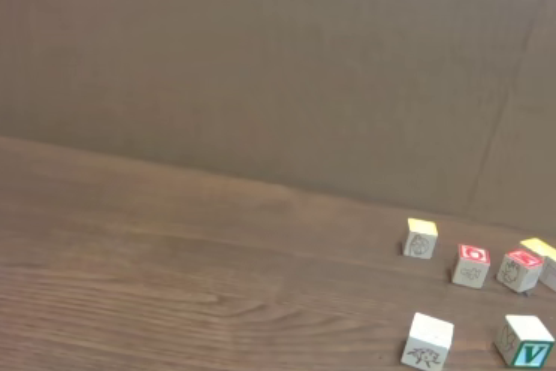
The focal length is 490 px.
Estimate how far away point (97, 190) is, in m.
0.52
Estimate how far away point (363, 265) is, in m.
0.48
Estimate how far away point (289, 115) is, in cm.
57.9
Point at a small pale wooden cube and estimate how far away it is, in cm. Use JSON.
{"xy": [432, 332], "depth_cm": 35.4}
